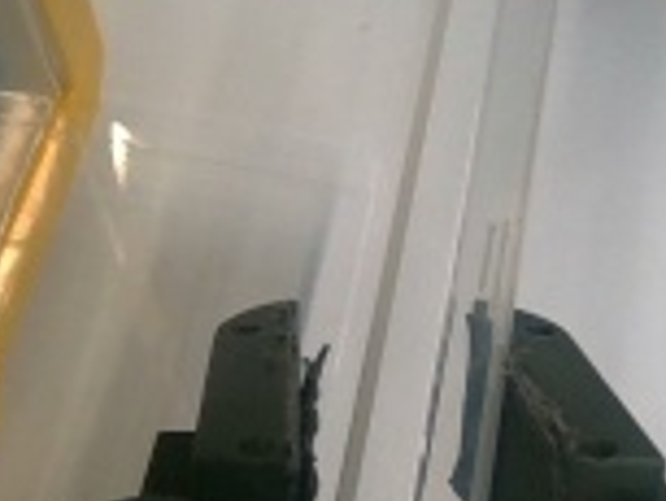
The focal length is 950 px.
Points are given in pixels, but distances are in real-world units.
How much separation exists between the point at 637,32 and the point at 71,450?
0.157m

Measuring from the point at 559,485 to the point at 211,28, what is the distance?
171 mm

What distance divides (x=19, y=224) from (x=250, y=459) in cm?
13.6

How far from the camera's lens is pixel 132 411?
0.183m

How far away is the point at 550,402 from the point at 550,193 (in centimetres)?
12.9

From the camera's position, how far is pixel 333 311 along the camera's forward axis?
7.62 inches

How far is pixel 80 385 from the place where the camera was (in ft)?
0.605

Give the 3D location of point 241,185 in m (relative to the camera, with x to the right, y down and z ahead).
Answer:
(-0.020, -0.014, 0.205)

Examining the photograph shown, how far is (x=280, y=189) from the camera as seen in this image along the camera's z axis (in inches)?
8.08

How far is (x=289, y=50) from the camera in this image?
0.726ft

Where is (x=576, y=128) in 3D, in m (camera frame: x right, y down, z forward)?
(0.054, -0.027, 0.214)

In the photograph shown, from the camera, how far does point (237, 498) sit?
7.6 cm

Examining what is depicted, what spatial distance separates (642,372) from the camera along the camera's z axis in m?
0.190

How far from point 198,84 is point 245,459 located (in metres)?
0.152

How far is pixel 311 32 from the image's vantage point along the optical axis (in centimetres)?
22.4

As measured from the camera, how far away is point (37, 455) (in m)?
0.178

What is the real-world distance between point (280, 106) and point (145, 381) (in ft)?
0.228

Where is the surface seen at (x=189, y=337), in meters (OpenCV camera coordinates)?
(-0.029, 0.018, 0.190)
